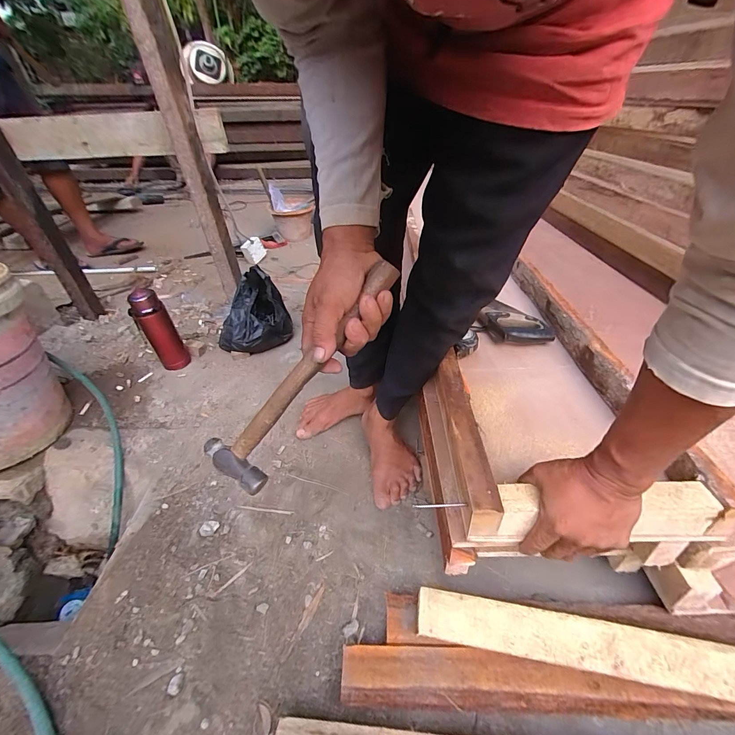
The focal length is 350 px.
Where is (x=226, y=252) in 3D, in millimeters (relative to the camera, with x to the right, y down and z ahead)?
(-442, -360, 1096)

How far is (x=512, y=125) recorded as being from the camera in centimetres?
39.4

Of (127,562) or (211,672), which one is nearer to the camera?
(211,672)

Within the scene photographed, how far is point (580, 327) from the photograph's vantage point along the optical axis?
69.2cm

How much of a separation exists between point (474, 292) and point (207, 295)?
119.5cm

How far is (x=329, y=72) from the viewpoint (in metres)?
0.344

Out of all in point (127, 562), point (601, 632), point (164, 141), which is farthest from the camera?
point (164, 141)

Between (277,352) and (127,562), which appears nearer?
(127,562)

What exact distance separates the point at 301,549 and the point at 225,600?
5.30 inches

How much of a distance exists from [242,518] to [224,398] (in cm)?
35.9

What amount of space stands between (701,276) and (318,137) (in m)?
0.360

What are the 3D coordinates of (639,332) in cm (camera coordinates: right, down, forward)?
(72.1, -9.2, 93.8)

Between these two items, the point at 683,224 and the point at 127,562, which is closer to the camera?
the point at 127,562

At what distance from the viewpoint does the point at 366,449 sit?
0.779 meters

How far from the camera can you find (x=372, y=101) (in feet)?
1.196

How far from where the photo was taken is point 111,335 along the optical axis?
1.181 m

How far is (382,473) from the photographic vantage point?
69.8cm

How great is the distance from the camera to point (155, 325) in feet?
3.166

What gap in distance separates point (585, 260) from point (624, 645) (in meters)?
0.973

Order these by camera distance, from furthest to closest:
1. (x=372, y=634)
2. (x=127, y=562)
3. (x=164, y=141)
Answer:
(x=164, y=141) > (x=127, y=562) > (x=372, y=634)

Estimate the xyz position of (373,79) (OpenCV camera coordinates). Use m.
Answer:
(0.006, -0.299, 0.362)

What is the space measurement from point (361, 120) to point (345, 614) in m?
0.663

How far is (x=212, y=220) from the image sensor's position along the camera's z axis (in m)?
1.027
